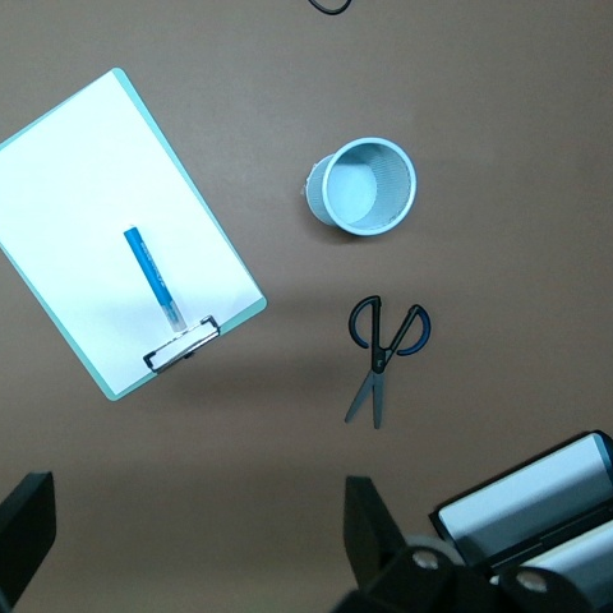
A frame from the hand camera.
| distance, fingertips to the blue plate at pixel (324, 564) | can't see any blue plate |
